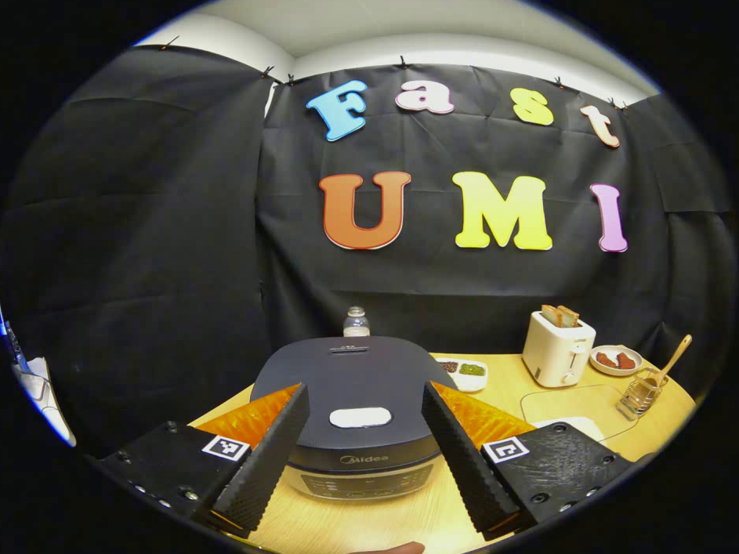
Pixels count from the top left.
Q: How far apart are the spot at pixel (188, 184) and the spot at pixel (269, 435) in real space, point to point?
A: 34 in
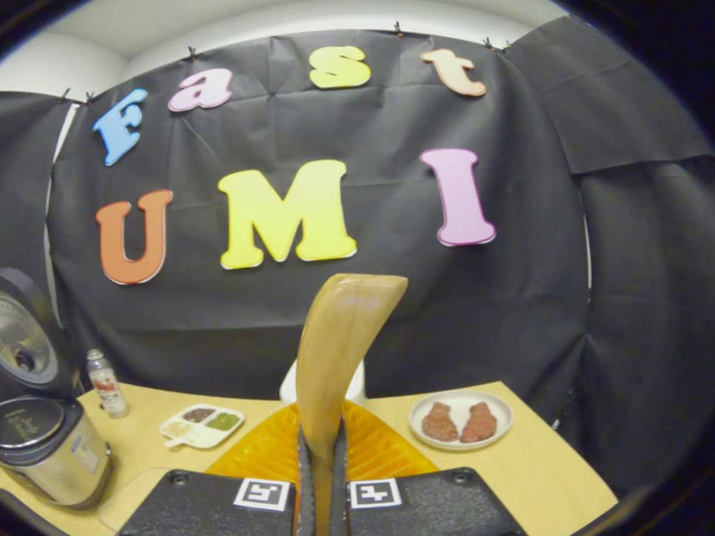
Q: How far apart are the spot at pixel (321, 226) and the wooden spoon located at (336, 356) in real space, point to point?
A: 25 in
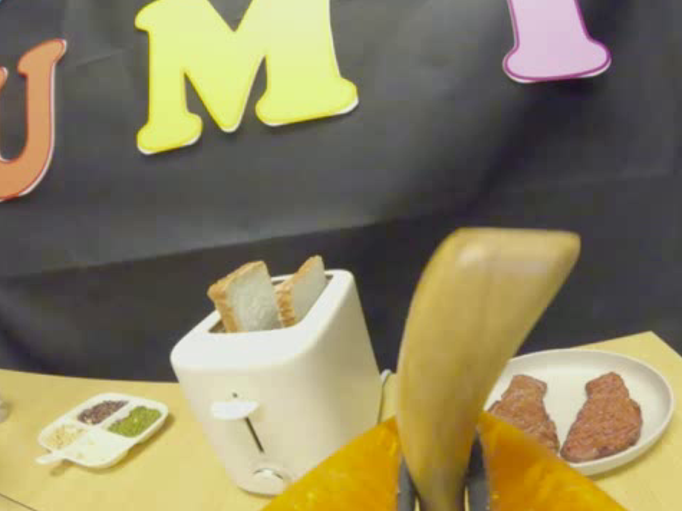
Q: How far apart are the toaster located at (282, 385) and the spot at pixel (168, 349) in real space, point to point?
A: 18 in
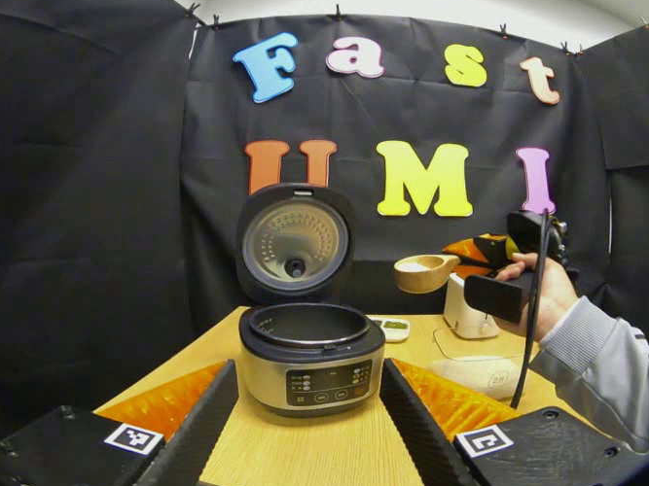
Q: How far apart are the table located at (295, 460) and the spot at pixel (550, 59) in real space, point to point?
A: 63 in
